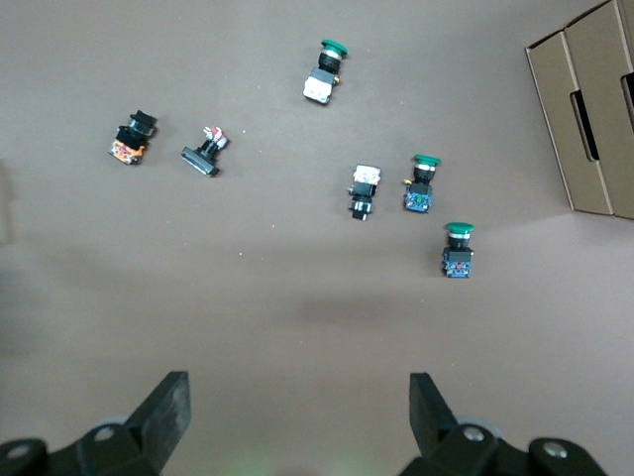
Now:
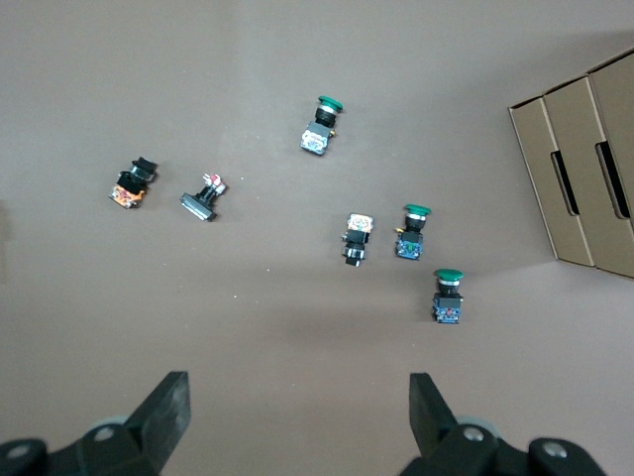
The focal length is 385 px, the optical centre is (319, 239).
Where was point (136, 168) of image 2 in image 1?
[134, 121]
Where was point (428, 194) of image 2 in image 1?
[438, 144]
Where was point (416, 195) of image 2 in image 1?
[425, 145]
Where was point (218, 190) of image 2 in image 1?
[219, 144]
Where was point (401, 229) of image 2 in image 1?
[410, 181]
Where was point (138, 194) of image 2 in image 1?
[138, 150]
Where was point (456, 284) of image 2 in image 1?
[466, 237]
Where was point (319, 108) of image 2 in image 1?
[322, 53]
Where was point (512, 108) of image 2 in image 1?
[529, 48]
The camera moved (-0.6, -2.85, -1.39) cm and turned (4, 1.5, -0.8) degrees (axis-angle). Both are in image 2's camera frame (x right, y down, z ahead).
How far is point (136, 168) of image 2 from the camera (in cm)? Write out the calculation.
In image 1: (134, 121)
Lens distortion: small
Corrected for the turn = (134, 121) rotated by (-4, -1.5, 0.8) degrees = (127, 146)
Parallax in y = 146 − 168 = -22 px
Pixels from centre = 146 − 239 = -93 px
Depth = (focal length × move down − pixels from centre × move ahead) / parallax = (385 × (-2.85) − (-93) × (-1.39)) / (-22) = (-1097.25 − 129.27) / (-22) = -1226.52 / (-22) = 55.8 cm
